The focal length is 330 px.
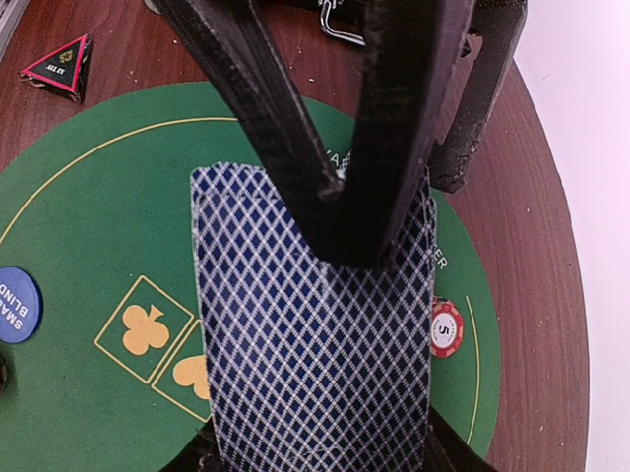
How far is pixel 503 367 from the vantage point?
0.293m

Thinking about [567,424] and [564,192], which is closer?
[567,424]

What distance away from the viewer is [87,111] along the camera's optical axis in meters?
0.194

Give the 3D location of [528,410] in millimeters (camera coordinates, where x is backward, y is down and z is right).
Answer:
(-298, 207, 243)

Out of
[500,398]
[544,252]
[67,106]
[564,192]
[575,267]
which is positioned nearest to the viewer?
[67,106]

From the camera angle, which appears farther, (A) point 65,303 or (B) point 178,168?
(B) point 178,168

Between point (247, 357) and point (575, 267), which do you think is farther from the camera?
point (575, 267)

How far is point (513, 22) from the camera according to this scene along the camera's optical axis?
0.275ft

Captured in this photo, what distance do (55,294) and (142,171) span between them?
10.1 centimetres

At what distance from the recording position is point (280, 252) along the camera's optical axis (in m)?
0.075

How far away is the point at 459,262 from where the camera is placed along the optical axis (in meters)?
0.293

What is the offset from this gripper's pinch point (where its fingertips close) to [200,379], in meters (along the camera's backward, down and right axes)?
(-0.097, 0.038, -0.077)

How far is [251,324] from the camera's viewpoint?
70 mm

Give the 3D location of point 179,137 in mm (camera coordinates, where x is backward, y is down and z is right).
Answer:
(-219, -69, -100)

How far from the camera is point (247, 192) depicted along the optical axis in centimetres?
7.6

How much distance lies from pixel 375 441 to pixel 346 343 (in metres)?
0.028

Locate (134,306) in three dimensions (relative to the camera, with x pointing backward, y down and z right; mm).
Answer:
(-183, 46, -116)

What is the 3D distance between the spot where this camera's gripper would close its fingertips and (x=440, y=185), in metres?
0.088

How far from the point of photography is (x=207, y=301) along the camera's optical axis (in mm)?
69

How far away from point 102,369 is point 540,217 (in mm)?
490

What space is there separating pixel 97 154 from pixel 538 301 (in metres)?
0.464

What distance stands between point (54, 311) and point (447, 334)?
0.271m

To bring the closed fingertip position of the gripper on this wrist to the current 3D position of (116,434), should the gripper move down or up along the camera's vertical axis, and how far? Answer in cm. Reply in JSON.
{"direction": "down", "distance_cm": 7.2}

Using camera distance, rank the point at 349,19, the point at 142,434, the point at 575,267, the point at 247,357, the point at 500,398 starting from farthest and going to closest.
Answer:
the point at 575,267, the point at 349,19, the point at 500,398, the point at 142,434, the point at 247,357

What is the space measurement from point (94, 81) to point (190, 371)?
0.227m

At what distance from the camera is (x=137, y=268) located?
189mm

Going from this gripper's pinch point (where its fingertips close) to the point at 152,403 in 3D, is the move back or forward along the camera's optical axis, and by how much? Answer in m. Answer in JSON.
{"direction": "forward", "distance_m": 0.081}
